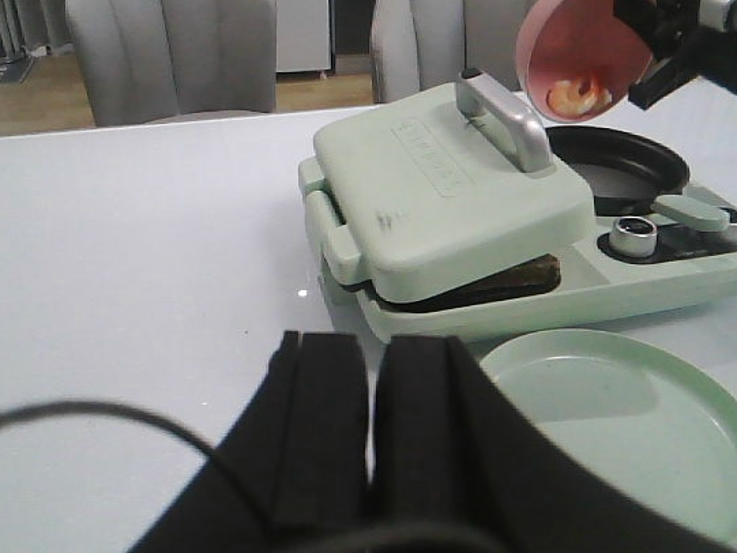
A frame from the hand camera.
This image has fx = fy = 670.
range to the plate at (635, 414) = 18 in
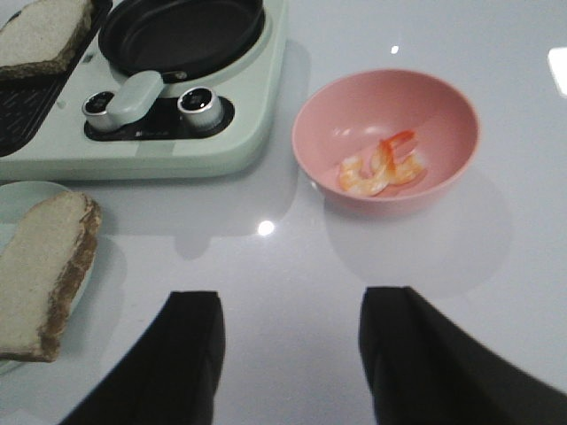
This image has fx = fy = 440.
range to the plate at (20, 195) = 16 in
